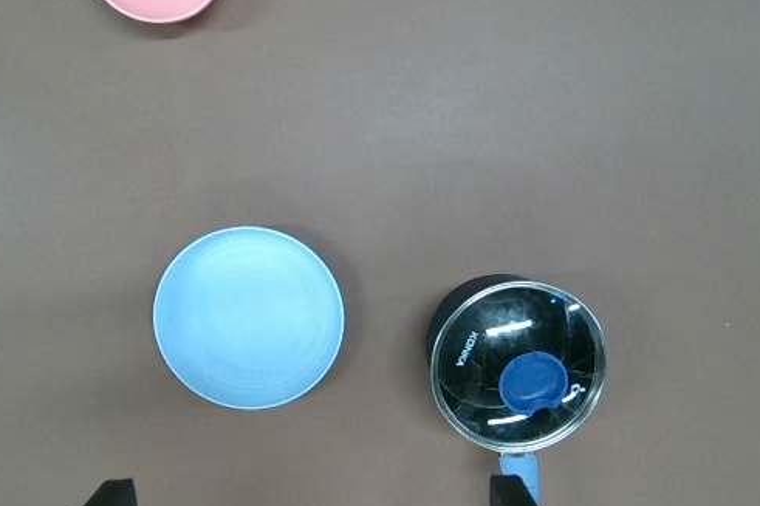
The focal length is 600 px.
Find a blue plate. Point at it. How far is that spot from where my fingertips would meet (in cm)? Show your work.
Where the fingertips would meet: at (314, 488), depth ≈ 16.4 cm
Blue plate: at (248, 305), depth ≈ 65.1 cm
Forward = object depth − fingertip depth = 65.1 − 16.4 = 48.7 cm
Right of the fingertips ≈ -10.3 cm
Down from the fingertips ≈ -2.1 cm
Distance = √(forward² + right² + down²) = √(48.7² + (-10.3)² + (-2.1)²) = 49.8 cm
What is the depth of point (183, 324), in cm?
64.4
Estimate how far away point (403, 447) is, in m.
0.681
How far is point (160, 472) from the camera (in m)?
0.682
